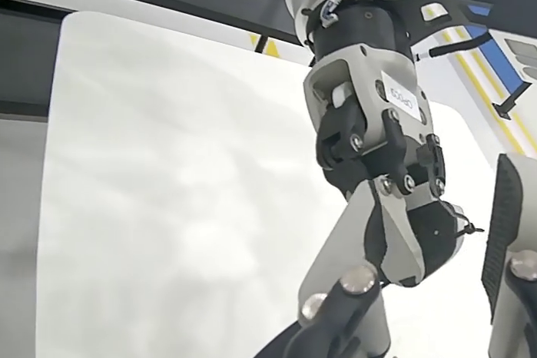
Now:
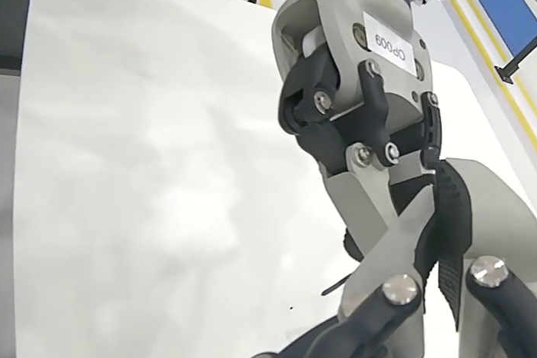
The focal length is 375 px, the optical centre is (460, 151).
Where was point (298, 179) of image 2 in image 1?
[313, 210]
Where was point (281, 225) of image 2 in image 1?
[294, 256]
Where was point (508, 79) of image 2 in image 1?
[505, 115]
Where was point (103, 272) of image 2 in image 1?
[133, 299]
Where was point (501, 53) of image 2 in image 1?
[498, 91]
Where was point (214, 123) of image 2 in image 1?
[233, 163]
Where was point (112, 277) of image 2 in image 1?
[142, 304]
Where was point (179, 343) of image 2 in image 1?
out of view
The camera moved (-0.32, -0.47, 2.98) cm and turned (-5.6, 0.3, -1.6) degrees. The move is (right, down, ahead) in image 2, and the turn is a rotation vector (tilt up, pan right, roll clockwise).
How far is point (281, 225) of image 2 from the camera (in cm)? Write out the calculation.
In image 1: (294, 256)
Lens distortion: small
Corrected for the turn = (294, 256) rotated by (5.6, -0.3, 1.6) degrees = (293, 213)
Parallax in x = 293 − 281 = 12 px
Pixels from centre = 293 − 460 = -167 px
Depth = (focal length × move right − pixels from centre × move ahead) ÷ parallax = (375 × (-0.32) − (-167) × 2.98) ÷ 12 = (-120 − (-497.66)) ÷ 12 = 377.66 ÷ 12 = 31.5 cm
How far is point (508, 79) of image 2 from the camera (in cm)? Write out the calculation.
In image 1: (505, 115)
Lens distortion: small
Corrected for the turn = (505, 115) rotated by (5.6, -0.3, 1.6) degrees = (505, 79)
Parallax in x = 505 − 508 = -3 px, too small to triangulate
Depth ≈ 184.7 cm
